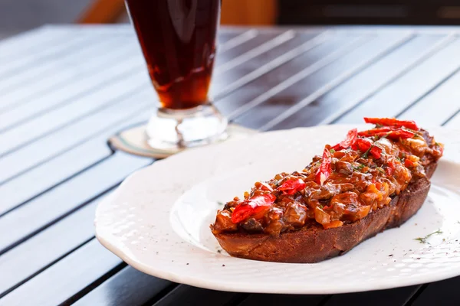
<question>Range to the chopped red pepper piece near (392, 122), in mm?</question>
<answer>Approx. 704 mm.</answer>
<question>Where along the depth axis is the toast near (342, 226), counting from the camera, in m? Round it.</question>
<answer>Approx. 0.62 m.</answer>
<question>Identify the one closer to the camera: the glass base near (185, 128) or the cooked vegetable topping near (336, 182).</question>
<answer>The cooked vegetable topping.</answer>
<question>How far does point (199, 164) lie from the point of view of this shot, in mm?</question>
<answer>Approx. 764 mm.</answer>
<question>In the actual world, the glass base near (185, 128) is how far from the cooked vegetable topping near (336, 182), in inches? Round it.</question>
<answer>Approx. 11 in.</answer>
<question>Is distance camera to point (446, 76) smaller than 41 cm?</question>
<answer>No.</answer>
